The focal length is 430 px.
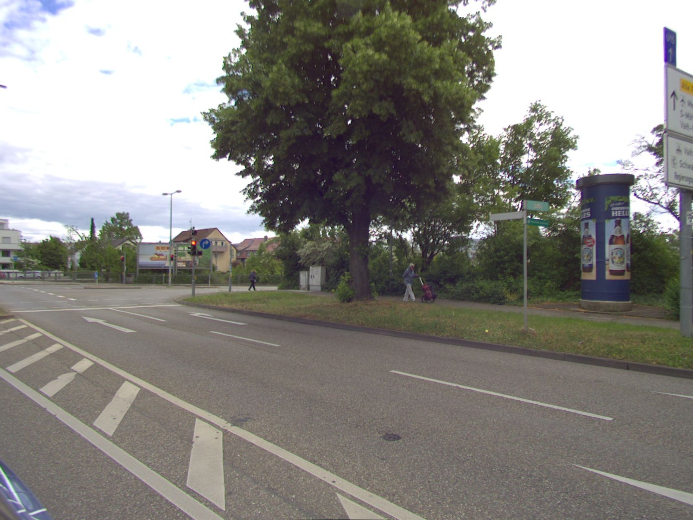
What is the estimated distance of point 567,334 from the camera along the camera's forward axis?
863 cm

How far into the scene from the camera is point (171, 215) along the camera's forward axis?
126 feet

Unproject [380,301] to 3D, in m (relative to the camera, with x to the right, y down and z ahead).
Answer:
(1.10, 1.30, 13.88)

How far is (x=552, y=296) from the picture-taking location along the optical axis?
15761 mm

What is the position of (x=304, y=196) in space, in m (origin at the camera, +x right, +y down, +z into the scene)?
(-1.47, -2.13, 15.02)

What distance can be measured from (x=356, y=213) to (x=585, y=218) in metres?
7.50

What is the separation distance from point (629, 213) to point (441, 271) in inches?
300

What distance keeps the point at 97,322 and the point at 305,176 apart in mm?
7325

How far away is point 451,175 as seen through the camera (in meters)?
13.4

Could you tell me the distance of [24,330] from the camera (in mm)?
9321

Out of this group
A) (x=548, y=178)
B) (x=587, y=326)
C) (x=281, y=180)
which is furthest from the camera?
(x=548, y=178)

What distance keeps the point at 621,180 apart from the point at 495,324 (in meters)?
7.30

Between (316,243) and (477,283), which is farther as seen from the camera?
(316,243)

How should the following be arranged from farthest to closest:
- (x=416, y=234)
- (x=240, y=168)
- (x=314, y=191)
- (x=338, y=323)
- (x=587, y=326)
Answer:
(x=416, y=234) → (x=240, y=168) → (x=314, y=191) → (x=338, y=323) → (x=587, y=326)

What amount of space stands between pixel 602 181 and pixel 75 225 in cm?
5138

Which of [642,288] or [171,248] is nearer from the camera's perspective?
[642,288]

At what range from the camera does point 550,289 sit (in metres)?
16.5

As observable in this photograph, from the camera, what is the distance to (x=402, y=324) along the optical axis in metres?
10.8

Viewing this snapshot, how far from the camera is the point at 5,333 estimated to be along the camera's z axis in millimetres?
8813

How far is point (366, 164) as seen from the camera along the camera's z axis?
12.8 metres

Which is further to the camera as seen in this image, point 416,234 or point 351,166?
point 416,234

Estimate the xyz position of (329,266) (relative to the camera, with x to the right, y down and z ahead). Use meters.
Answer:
(-1.01, 0.39, 25.25)

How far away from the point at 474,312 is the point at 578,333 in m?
2.96
